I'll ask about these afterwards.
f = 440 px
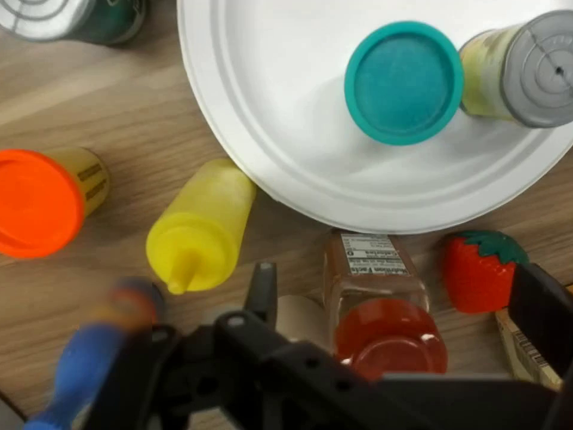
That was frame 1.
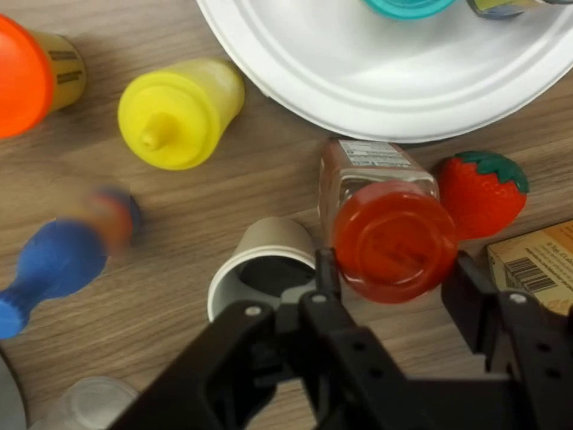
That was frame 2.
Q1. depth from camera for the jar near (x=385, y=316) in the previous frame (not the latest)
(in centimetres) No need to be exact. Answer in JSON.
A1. {"result_cm": 16}

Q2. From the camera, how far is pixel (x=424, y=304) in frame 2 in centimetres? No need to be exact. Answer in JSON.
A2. {"result_cm": 28}

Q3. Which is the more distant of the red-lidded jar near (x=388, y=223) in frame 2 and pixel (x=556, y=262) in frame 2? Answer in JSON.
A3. {"result": "pixel (x=556, y=262) in frame 2"}

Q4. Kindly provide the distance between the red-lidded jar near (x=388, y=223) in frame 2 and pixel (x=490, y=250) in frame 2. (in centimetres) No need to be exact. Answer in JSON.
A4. {"result_cm": 15}

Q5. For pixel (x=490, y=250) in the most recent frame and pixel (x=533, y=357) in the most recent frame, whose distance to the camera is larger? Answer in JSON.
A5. {"result": "pixel (x=490, y=250) in the most recent frame"}

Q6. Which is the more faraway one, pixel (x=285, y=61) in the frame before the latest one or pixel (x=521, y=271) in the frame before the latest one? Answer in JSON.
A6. {"result": "pixel (x=285, y=61) in the frame before the latest one"}

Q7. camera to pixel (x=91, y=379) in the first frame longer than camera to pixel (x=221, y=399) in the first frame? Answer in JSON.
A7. {"result": true}

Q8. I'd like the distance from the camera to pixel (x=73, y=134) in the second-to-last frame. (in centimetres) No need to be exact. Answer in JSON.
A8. {"result_cm": 25}

